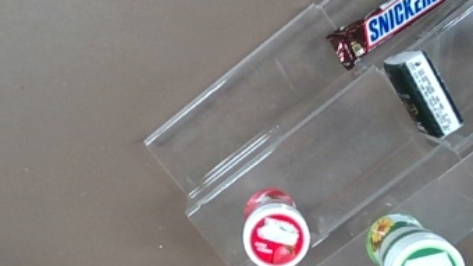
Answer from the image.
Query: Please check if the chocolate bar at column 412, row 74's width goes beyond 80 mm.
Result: no
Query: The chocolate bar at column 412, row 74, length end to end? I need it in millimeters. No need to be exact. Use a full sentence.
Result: The estimate for the length of the chocolate bar at column 412, row 74 is 76 mm.
